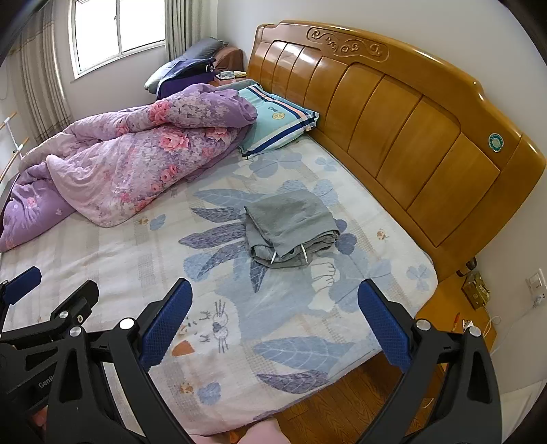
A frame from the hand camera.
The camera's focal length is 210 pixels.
the headboard @ (393, 113) depth: 558 mm
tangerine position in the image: not in this picture
lens-to-striped pillow distance: 887 mm
purple floral quilt (x, y): (136, 157)
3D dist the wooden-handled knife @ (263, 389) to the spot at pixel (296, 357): not visible
the bed @ (113, 253) camera range: 573 mm
